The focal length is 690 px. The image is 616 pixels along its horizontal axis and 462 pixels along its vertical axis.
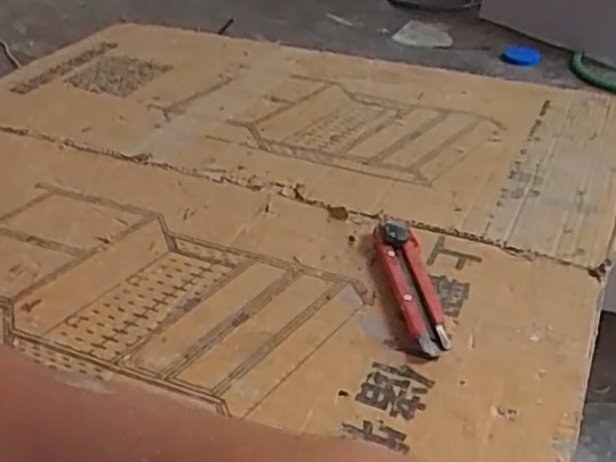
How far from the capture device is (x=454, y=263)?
51.6 centimetres

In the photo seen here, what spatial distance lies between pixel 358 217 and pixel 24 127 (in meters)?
0.375

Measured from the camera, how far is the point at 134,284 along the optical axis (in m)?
0.503

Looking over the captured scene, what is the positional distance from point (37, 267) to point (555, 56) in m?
1.685

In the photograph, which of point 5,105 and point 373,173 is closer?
point 373,173

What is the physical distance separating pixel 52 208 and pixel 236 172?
0.162 m

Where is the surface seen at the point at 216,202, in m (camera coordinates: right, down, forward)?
(-0.078, -0.025, 0.592)

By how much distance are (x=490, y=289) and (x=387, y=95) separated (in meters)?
0.340

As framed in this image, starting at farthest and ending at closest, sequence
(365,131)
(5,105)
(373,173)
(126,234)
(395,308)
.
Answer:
(5,105) → (365,131) → (373,173) → (126,234) → (395,308)

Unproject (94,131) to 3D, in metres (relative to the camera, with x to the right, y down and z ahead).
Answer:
(-0.219, -0.102, 0.708)

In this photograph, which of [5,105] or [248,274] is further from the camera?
[5,105]

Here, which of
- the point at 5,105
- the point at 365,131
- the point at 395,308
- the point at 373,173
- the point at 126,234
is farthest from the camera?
the point at 5,105

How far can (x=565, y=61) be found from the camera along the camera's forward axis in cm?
187.1

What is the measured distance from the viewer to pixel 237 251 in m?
0.536

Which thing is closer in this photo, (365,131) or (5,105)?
(365,131)

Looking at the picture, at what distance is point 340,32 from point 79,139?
1676mm

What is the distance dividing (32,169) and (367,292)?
349 mm

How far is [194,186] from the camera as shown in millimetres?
613

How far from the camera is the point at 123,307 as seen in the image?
485 mm

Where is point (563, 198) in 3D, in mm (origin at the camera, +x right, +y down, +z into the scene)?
(214, -27, 581)

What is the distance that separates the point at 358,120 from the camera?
2.319ft

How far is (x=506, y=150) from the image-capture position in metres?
0.652

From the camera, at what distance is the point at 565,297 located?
479 mm
